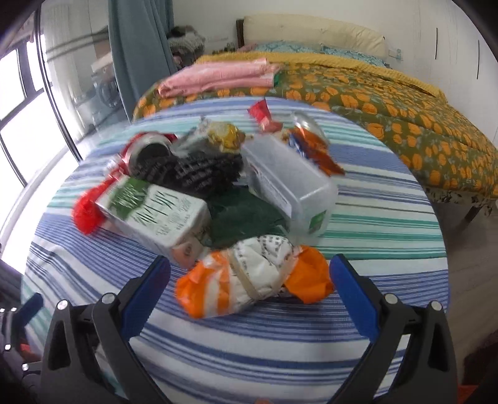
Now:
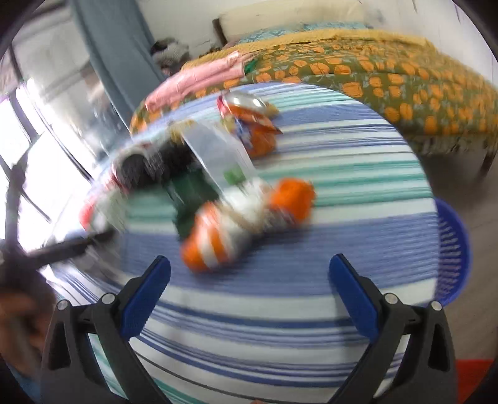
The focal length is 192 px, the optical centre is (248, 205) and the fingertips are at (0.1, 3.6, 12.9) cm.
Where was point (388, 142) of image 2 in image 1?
[417, 200]
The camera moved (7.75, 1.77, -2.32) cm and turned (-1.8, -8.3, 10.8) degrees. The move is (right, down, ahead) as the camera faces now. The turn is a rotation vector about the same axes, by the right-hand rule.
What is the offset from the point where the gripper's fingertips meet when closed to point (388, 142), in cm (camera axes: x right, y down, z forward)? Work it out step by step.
In image 1: (417, 200)
Lens distortion: too large to triangulate
Depth ~ 16.4 cm
Right of the camera ~ 15.7 cm
Down from the camera ~ -7.1 cm
Offset = (right, down, depth) - fingertips = (15.7, -7.1, 16.4) - (0.1, 3.6, 12.9) = (15.6, -10.7, 3.5) cm
Is that point where the fingertips would close? no
